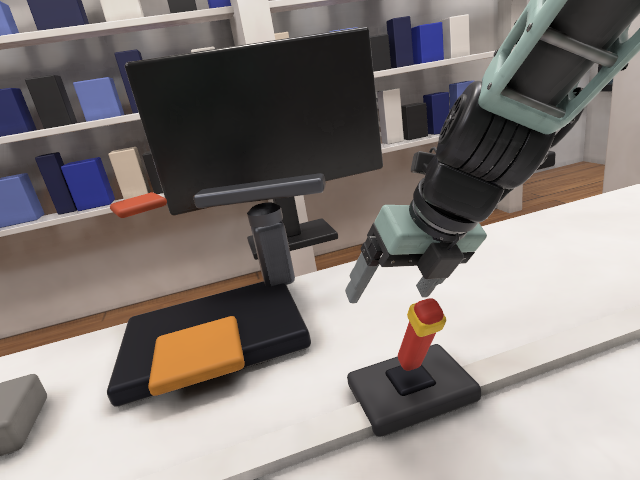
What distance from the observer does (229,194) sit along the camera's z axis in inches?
28.97

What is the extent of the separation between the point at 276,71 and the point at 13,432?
2.634ft

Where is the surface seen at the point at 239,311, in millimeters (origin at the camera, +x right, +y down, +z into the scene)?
(-140, 125, 717)

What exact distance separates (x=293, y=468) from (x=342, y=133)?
0.770m

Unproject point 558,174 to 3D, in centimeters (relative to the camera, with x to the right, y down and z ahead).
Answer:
(232.5, -63.8, 400.9)

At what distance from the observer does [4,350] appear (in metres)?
2.530

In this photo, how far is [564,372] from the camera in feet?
1.691

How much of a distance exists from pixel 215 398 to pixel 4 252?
2.633m

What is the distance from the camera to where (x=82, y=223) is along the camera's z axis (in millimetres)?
2577

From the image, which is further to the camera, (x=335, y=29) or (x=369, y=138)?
(x=335, y=29)

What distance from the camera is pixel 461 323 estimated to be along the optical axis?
2.107ft

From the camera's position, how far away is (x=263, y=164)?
3.243 ft

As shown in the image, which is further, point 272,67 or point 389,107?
point 389,107

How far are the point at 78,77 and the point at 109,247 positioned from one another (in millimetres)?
1026

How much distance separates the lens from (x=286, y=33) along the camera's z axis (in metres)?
2.340

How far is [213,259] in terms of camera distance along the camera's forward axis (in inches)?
113.50

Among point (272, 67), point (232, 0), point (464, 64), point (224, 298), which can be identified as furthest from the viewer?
point (464, 64)

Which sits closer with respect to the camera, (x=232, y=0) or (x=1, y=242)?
(x=232, y=0)

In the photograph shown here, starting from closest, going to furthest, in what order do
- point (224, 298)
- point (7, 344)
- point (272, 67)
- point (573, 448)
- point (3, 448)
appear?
point (573, 448)
point (3, 448)
point (224, 298)
point (272, 67)
point (7, 344)

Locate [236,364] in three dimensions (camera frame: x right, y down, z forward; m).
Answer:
(-0.116, 0.173, 0.572)

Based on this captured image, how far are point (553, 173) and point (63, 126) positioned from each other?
162.10 inches

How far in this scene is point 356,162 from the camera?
1051 mm

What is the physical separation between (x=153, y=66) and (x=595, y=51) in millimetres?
836
